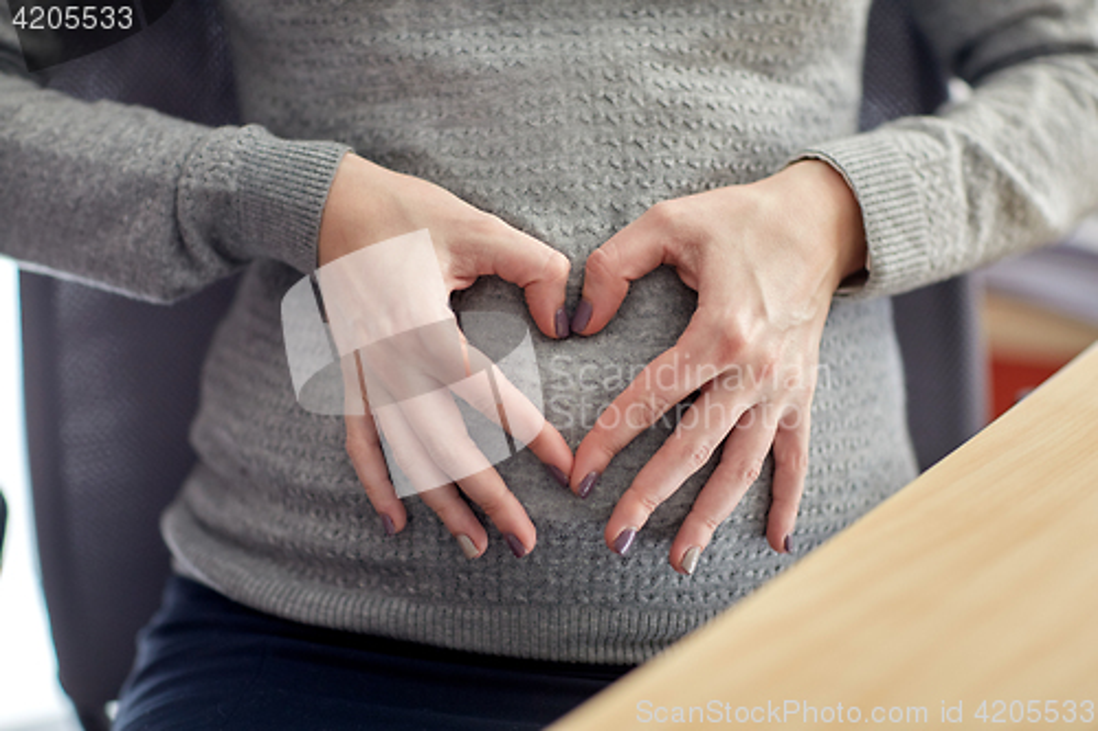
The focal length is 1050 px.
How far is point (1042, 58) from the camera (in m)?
0.56
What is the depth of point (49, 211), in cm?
48.6
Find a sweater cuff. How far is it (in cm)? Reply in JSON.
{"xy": [881, 209], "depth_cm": 46.5}
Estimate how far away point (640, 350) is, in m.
0.45
